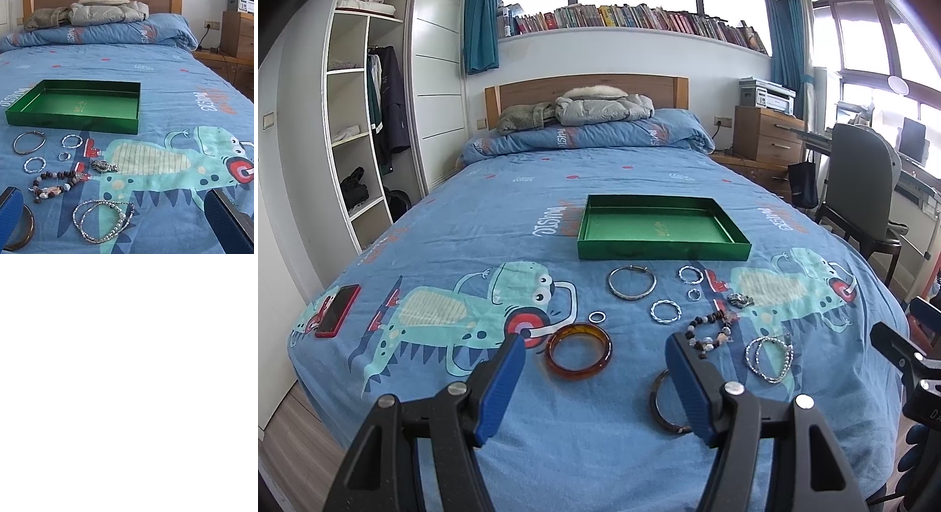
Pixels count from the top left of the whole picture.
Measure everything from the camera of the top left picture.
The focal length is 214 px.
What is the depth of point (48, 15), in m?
1.459
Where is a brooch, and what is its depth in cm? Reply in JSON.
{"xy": [105, 166], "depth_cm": 34.6}
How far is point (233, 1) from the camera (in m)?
1.526
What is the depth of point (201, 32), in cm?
188.6
